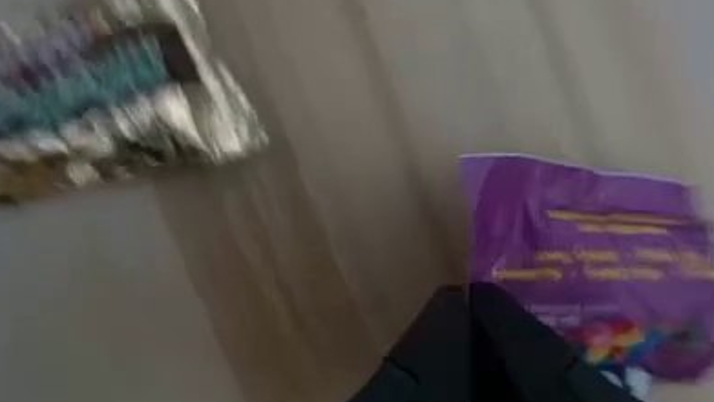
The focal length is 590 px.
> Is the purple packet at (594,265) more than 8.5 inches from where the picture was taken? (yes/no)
No
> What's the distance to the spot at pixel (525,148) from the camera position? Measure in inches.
5.1
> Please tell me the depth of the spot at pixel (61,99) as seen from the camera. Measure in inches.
4.1
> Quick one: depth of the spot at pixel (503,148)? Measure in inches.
5.1
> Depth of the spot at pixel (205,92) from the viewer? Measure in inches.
4.4
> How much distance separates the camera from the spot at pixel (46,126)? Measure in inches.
4.0
